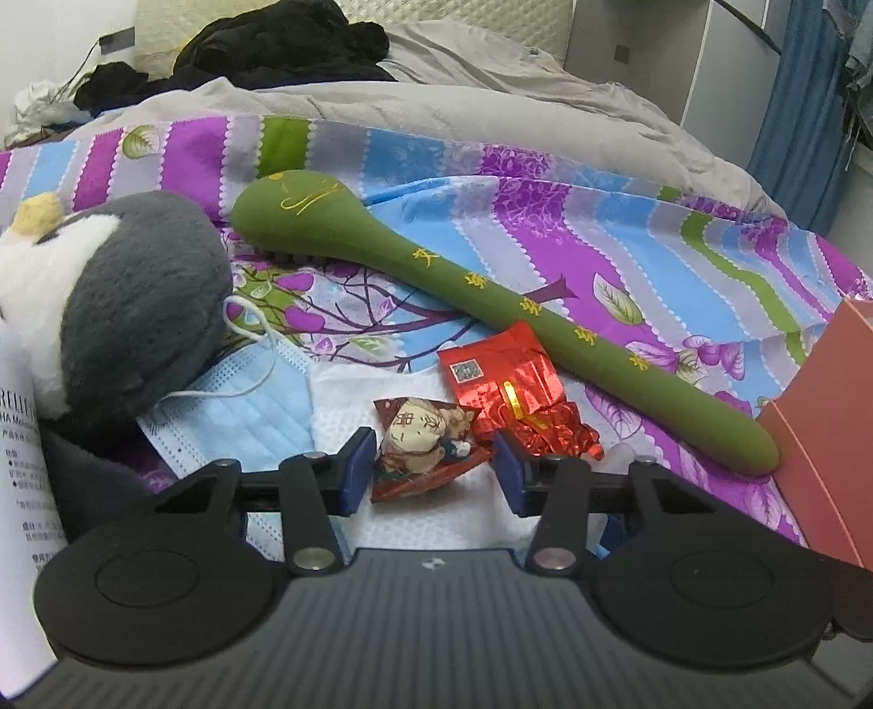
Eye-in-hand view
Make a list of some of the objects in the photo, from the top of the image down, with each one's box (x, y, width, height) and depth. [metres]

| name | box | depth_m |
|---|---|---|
| black clothing | [74, 0, 321, 116] | 0.560 |
| green massage hammer | [230, 170, 549, 306] | 0.282 |
| blue face mask | [137, 297, 177, 263] | 0.182 |
| red foil wrapper | [438, 321, 165, 138] | 0.220 |
| white tissue | [309, 362, 296, 189] | 0.165 |

